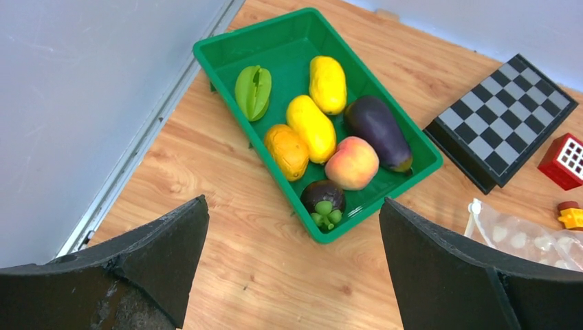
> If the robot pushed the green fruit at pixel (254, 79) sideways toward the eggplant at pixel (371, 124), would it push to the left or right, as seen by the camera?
Right.
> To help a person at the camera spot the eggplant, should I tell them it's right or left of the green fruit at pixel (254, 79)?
Right.
